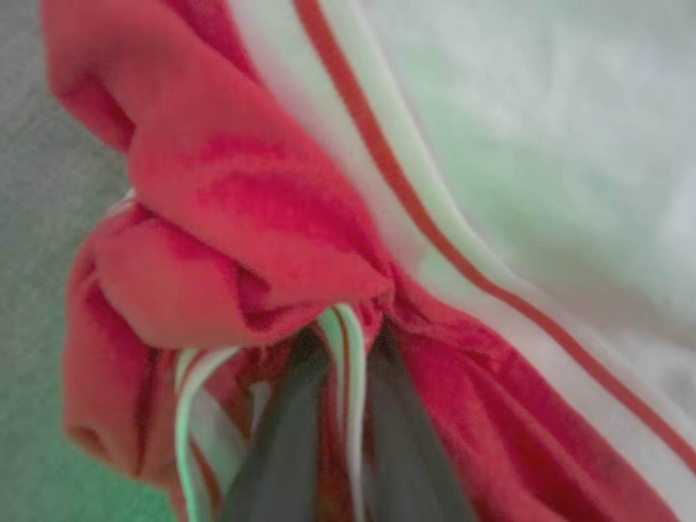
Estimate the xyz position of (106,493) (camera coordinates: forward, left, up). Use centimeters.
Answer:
(9.3, 6.4, -6.2)

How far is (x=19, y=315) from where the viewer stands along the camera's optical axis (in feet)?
0.31

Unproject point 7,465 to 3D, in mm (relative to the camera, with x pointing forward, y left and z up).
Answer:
(90, 90, -54)

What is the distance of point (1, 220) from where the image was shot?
9.5cm

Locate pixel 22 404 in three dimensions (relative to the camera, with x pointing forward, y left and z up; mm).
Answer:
(92, 87, -38)

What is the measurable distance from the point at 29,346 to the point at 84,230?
34 millimetres

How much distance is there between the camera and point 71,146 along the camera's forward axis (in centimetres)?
10.0

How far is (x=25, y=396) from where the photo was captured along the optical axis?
9.2 centimetres

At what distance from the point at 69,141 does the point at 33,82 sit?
2.3 cm

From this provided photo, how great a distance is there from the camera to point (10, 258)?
9.5 cm

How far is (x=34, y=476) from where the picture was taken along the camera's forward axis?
90 millimetres

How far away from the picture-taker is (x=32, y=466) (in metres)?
0.09

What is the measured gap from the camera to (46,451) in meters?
0.09

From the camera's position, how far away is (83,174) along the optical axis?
100 mm
